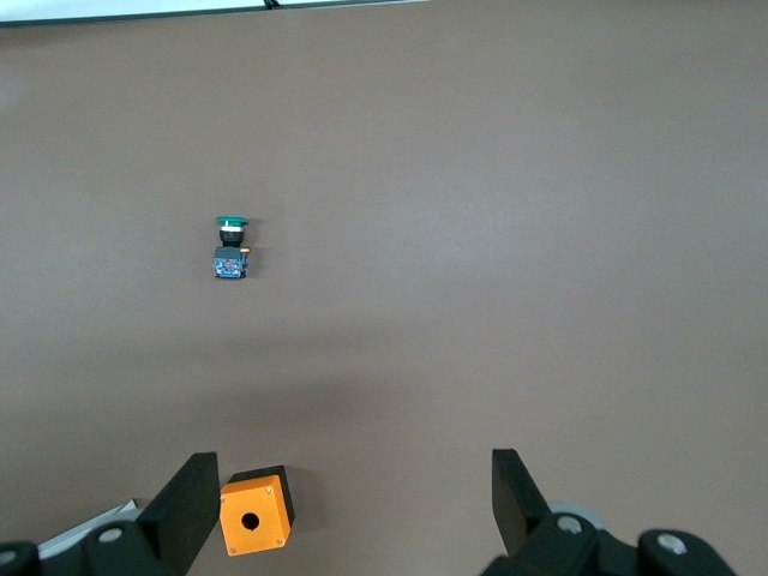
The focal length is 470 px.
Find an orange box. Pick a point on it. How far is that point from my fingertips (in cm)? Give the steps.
Where the fingertips would meet: at (356, 459), depth ≈ 16.4 cm
Orange box: at (257, 515), depth ≈ 56.4 cm
Forward = object depth − fingertip depth = 56.4 − 16.4 = 40.0 cm
Right of the fingertips ≈ -14.7 cm
Down from the fingertips ≈ 21.6 cm
Total distance = √(forward² + right² + down²) = √(40.0² + (-14.7)² + 21.6²) = 47.8 cm
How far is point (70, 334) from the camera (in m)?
0.621
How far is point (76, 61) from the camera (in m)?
0.606
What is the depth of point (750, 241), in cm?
60.6
